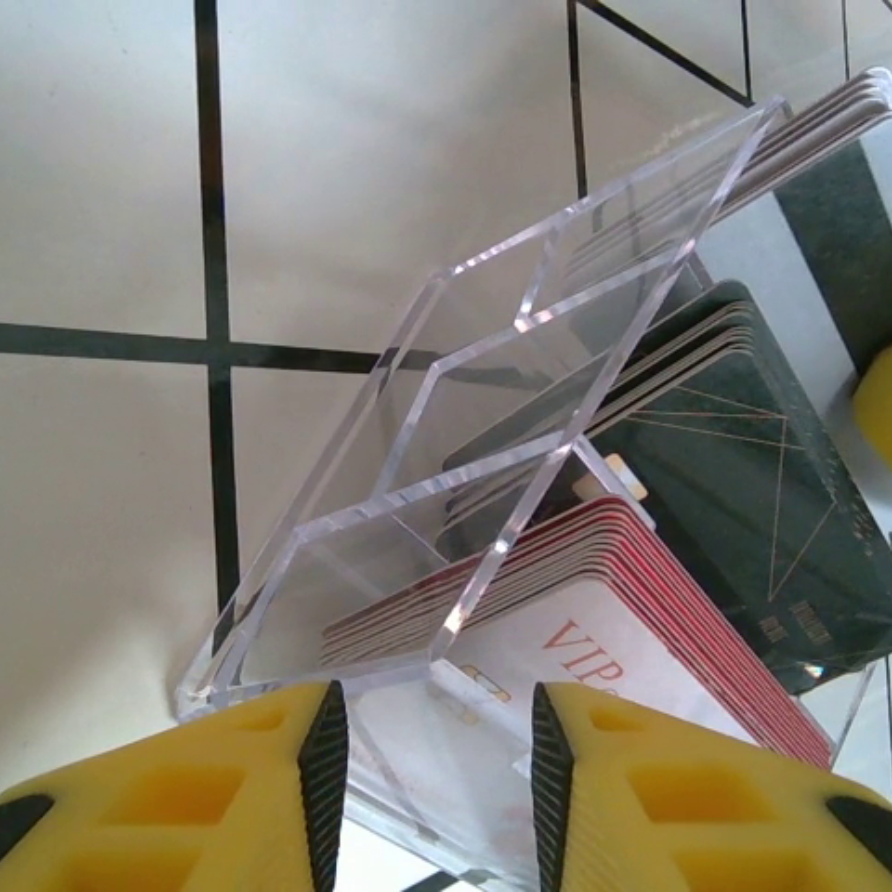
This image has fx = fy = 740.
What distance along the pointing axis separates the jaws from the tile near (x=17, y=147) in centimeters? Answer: Roughly 3.9 cm ahead of the tips.
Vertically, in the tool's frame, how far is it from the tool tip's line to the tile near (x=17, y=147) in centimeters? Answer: 6.5 cm up in the tool frame.
